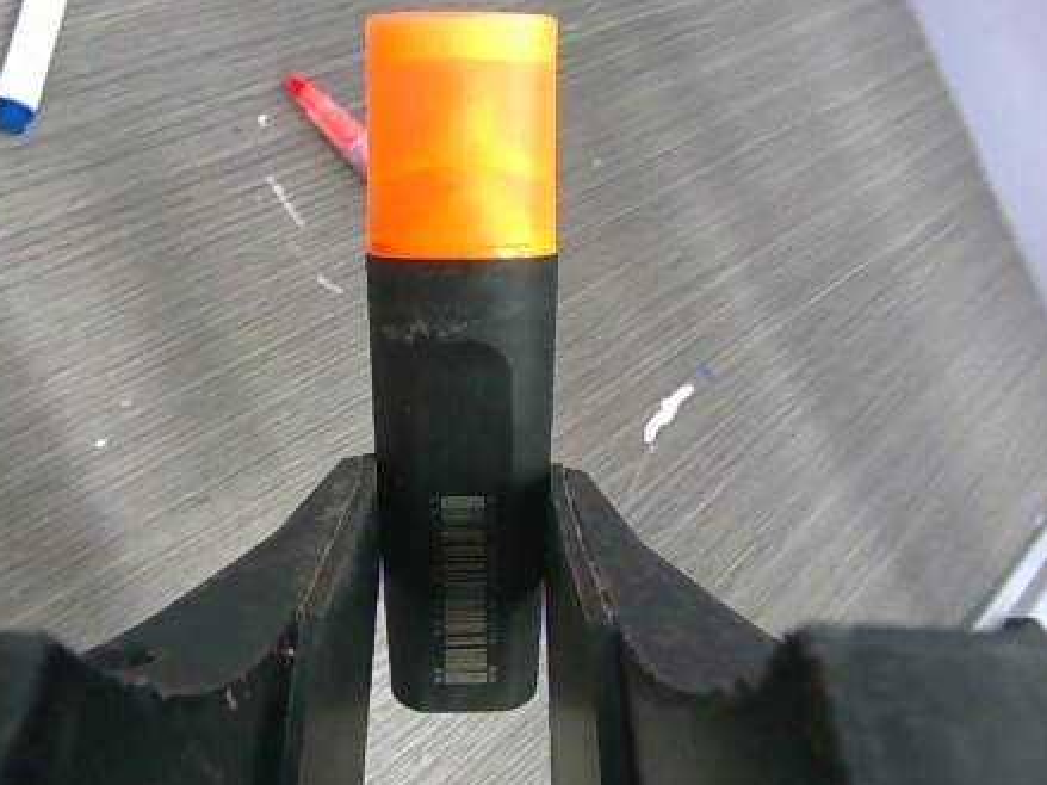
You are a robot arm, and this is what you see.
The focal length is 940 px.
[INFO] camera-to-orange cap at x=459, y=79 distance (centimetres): 12
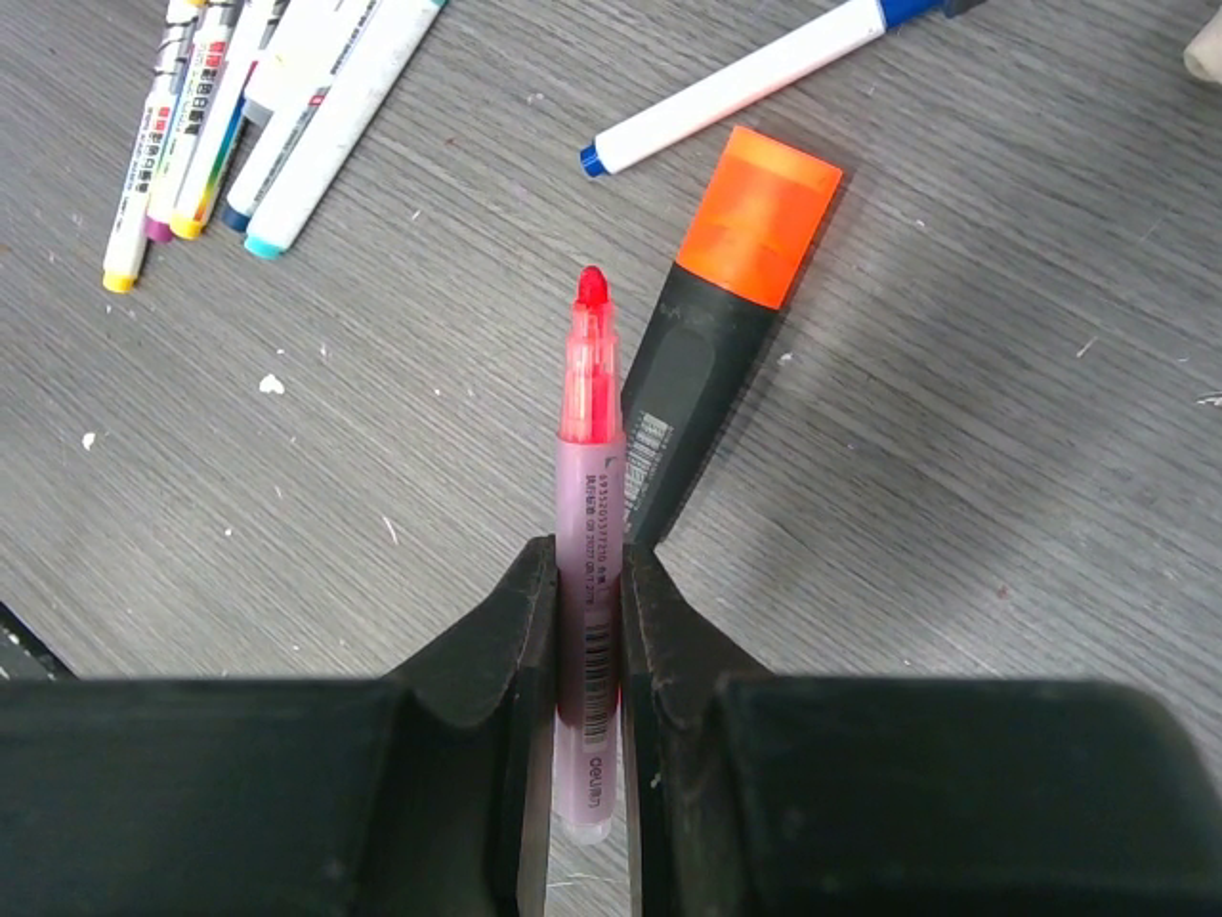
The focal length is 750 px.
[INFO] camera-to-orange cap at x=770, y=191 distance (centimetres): 16
